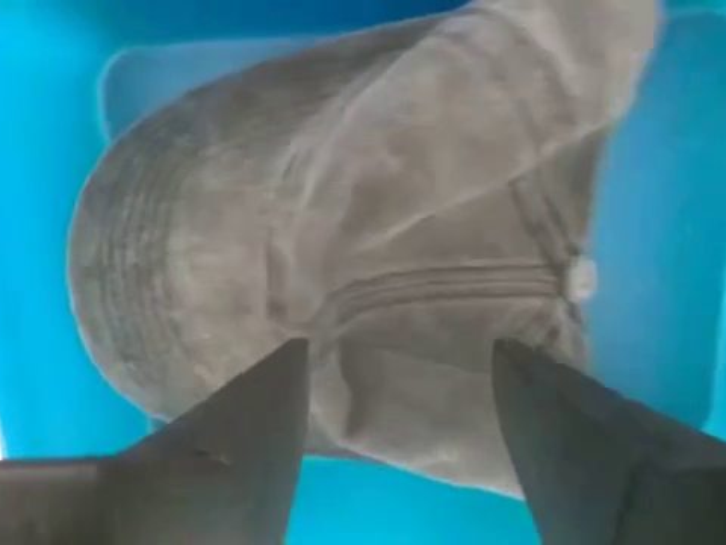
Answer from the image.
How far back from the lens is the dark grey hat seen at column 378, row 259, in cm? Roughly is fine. 12
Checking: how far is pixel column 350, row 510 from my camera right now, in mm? 191
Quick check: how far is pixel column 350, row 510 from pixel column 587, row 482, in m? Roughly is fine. 0.14
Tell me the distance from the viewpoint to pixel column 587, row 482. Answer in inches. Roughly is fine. 3
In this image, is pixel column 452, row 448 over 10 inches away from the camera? no
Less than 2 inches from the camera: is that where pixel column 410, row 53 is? no
